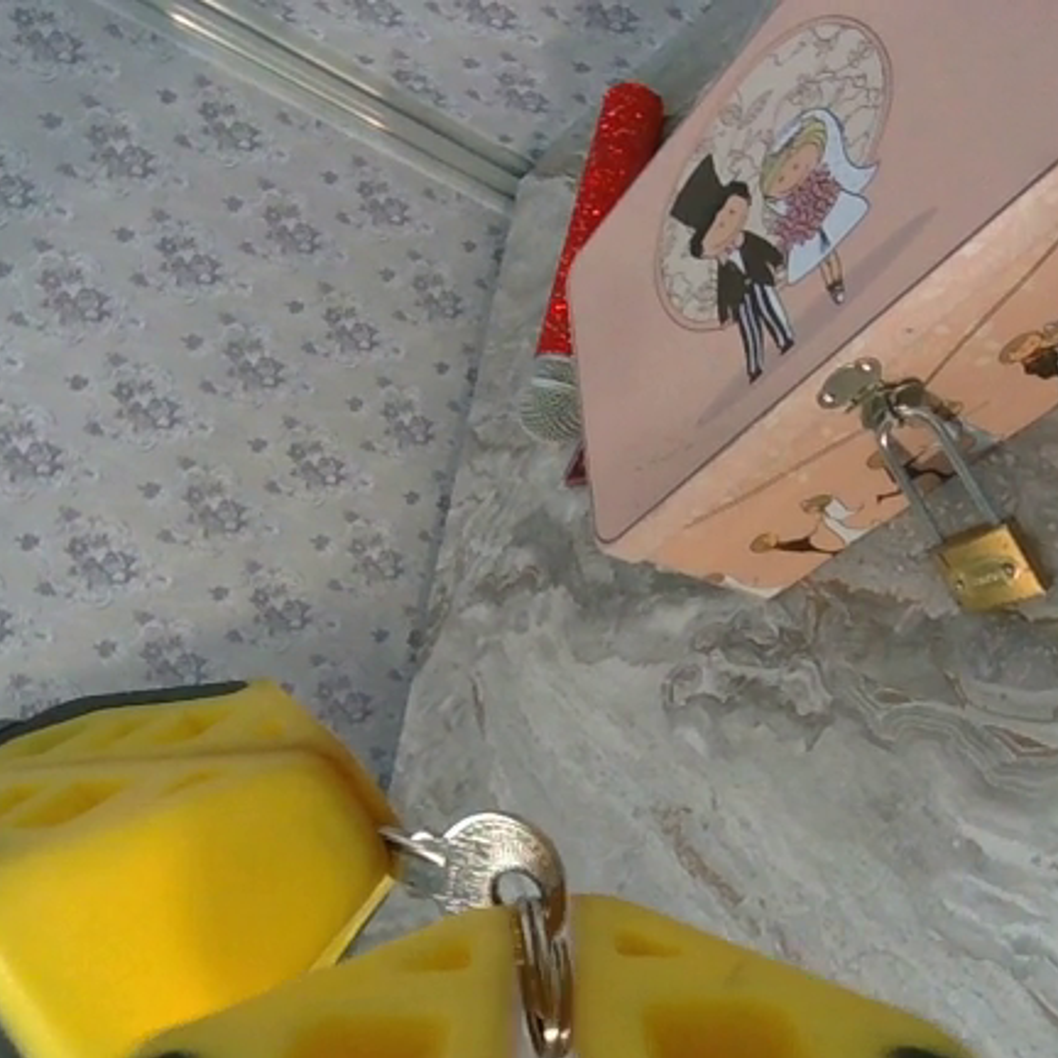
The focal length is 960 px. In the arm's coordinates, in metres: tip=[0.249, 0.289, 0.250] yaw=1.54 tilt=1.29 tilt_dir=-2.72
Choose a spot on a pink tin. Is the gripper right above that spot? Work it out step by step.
Pink tin: at (924, 221)
Going straight down, the gripper lands: right of the picture
Offset right in the picture: about -0.003 m
Offset up in the picture: about 0.219 m
Picture right, in the arm's axes = (cos(yaw), sin(yaw)) = (cos(1.54), sin(1.54)) = (0.031, 1.000)
Picture up, in the arm's axes = (-sin(yaw), cos(yaw)) = (-1.000, 0.031)
Move = offset right * picture right + offset up * picture up = -0.003 * (0.031, 1.000) + 0.219 * (-1.000, 0.031) = (-0.219, 0.004) m
Target = tip + move = (0.249, 0.289) + (-0.219, 0.004) = (0.030, 0.293) m
Length of the move = sqrt((-0.219)^2 + 0.004^2) = 0.219 m
Lined up (within 0.02 m)? 0.219 >= 0.02, so no
